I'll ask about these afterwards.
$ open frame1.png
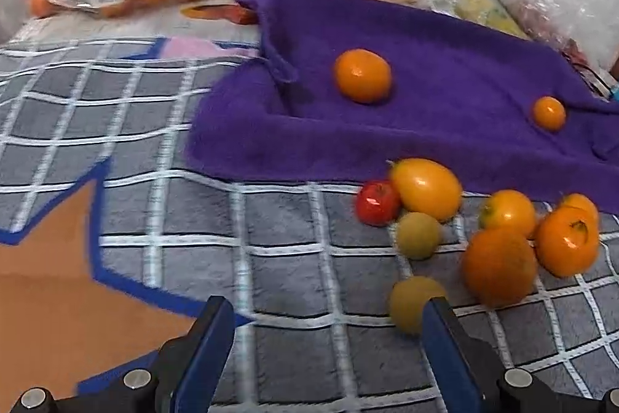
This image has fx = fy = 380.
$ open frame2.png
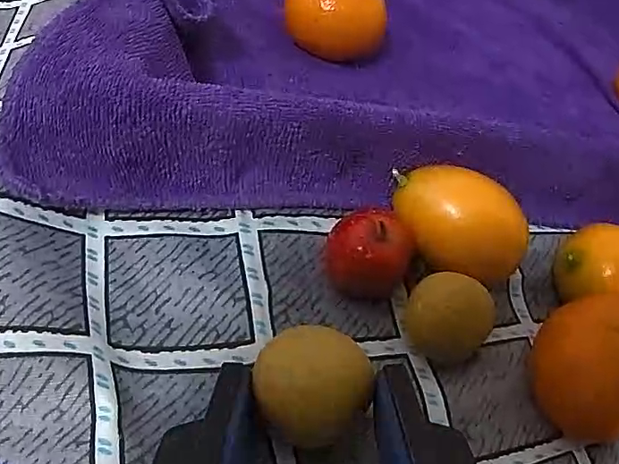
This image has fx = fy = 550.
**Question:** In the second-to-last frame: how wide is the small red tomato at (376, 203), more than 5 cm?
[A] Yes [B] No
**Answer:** [B]

